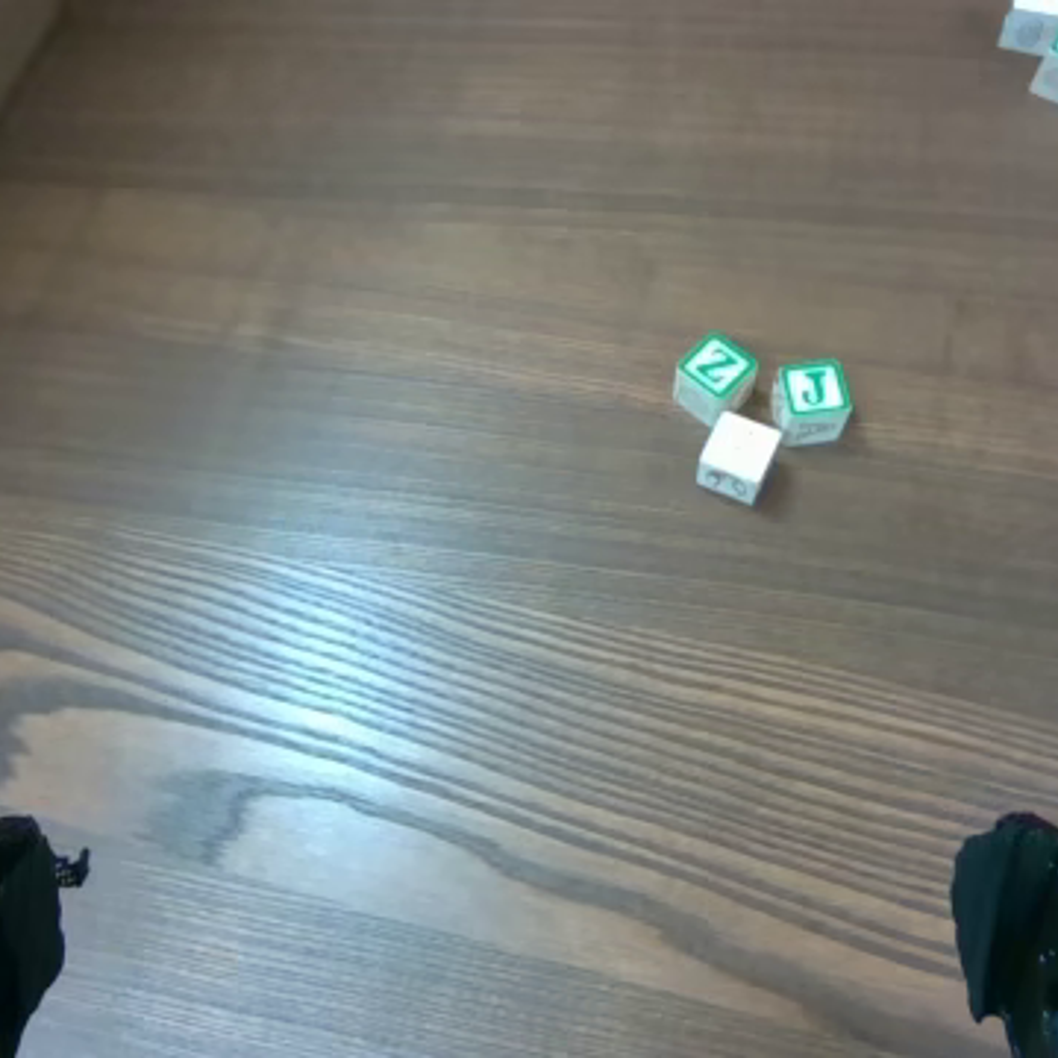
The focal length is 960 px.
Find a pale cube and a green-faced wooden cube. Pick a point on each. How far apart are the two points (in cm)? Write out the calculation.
Pale cube: at (739, 454), depth ≈ 45.4 cm
Green-faced wooden cube: at (809, 398), depth ≈ 46.3 cm
Gap in the image plane ≈ 4.6 cm
Depth gap = 46.3 - 45.4 = 0.9 cm
Total distance = √(gap in the image plane² + depth gap²) = √(4.6² + 0.9²) = 4.7 cm
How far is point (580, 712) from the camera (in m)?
0.442
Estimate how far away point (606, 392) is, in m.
0.510
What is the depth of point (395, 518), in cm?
49.3
